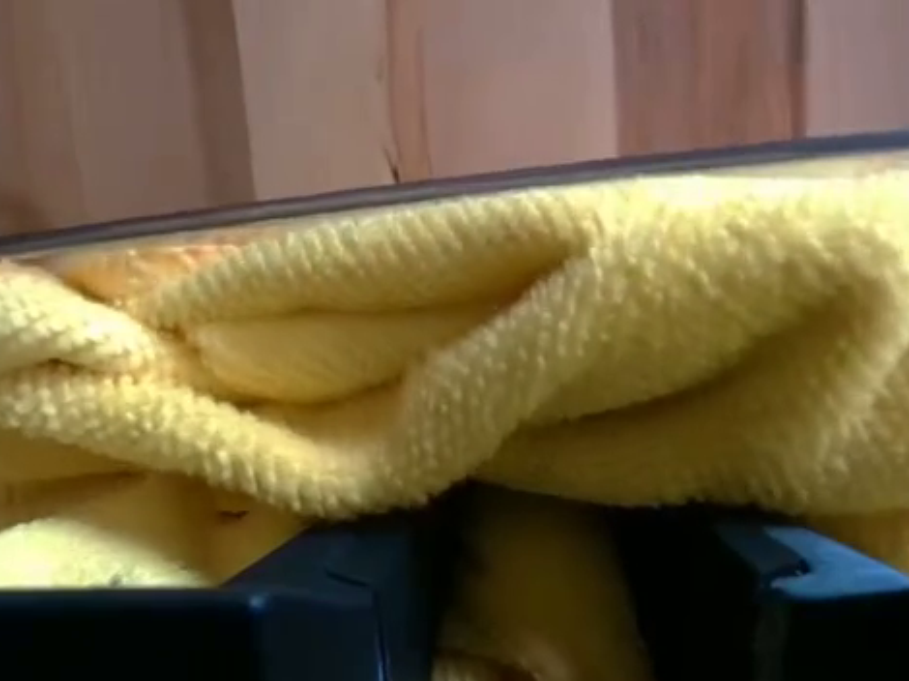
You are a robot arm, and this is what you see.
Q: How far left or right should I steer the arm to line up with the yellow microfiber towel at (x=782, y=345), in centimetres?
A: right 2.3
